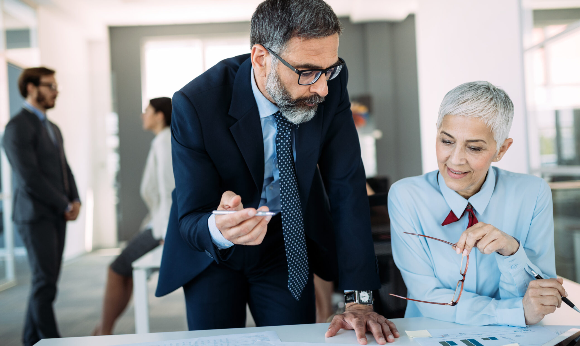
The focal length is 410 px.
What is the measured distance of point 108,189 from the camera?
7098 mm

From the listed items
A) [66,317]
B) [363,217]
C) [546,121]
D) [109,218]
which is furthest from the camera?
[109,218]

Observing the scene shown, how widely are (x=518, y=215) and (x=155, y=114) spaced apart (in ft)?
8.82

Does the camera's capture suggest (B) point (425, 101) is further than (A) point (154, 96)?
No

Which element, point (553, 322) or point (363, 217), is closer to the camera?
point (553, 322)

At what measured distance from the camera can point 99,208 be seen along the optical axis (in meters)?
7.11

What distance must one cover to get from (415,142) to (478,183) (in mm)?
6081

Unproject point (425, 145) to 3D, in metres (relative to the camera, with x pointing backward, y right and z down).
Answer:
(-4.14, 1.38, -0.28)

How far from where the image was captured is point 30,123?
3.14 metres

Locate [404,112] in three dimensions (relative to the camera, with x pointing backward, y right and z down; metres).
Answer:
(-7.36, 2.07, -1.10)

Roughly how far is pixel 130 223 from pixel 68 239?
1.22 meters

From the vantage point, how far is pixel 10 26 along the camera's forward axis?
5082 mm

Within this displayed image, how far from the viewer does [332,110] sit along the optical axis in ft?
4.48

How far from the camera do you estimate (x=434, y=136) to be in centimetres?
374

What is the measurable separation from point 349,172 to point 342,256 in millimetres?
279

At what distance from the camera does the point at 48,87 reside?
328 centimetres

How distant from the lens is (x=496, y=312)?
3.48 feet

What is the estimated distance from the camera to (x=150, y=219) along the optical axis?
11.0 ft

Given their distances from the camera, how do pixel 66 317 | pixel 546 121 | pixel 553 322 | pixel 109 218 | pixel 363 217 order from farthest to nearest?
pixel 109 218 → pixel 66 317 → pixel 546 121 → pixel 363 217 → pixel 553 322

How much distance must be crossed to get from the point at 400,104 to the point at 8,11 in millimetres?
6055

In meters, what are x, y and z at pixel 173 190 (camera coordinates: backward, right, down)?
(-1.43, -0.41, 0.06)

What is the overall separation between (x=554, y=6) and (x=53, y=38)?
636 centimetres

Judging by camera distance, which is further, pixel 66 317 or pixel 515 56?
pixel 66 317
